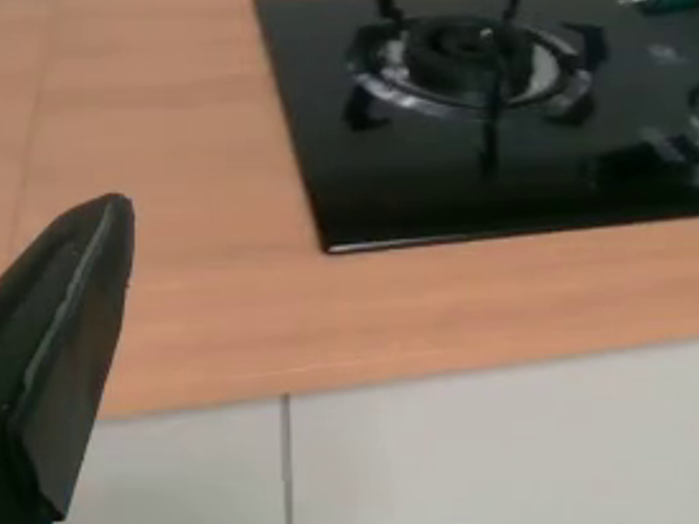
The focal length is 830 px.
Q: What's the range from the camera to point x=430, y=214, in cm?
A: 57.1
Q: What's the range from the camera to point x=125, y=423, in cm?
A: 46.7
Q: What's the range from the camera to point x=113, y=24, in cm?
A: 79.4
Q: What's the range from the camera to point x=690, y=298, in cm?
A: 52.5
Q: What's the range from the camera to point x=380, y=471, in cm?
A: 57.0
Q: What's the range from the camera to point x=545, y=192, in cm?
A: 60.0
